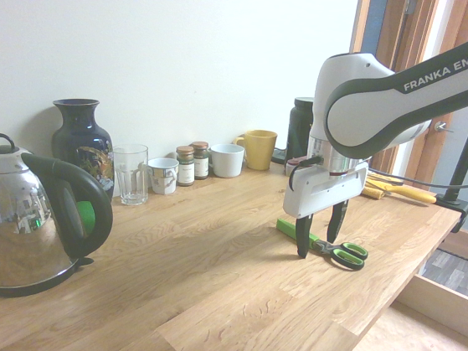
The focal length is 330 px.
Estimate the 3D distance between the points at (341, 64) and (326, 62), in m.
0.029
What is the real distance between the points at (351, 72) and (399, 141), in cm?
12.9
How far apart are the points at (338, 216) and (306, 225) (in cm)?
9.9
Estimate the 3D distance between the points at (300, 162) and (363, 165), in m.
0.154
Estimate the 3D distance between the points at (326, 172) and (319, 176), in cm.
1.8
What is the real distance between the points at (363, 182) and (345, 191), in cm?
5.6
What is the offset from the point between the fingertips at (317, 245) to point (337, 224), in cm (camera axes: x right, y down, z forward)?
4.0, -4.2, -0.1
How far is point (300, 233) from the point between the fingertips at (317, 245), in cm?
7.1
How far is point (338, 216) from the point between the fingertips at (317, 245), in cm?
7.1
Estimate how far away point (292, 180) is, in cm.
52.5
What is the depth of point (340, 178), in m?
0.587
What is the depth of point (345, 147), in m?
0.419
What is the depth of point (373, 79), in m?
0.382
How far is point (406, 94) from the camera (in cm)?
35.8
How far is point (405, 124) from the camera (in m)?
0.369
